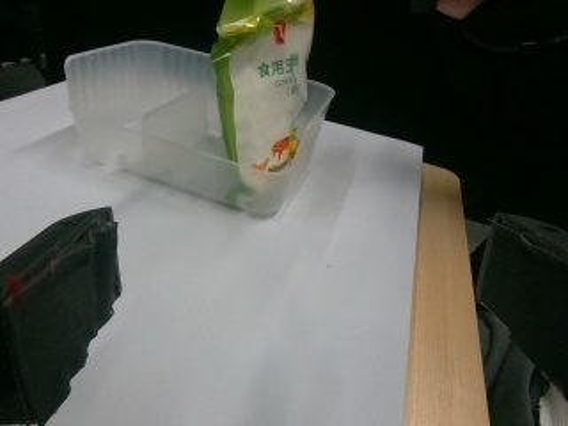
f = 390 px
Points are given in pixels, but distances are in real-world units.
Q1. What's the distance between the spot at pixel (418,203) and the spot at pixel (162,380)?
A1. 12.3 inches

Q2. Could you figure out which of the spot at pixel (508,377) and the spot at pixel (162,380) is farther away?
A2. the spot at pixel (508,377)

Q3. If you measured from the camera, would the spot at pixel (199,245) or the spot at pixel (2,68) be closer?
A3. the spot at pixel (199,245)

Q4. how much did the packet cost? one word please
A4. unknown

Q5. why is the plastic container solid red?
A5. it isn't red, it's clear and slightly frosted.

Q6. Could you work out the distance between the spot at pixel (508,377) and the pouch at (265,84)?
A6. 11.8 inches

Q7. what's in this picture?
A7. a green and white food packet with chinese text stands in a clear plastic container on a white surface, with dark gripper jaws on both sides.

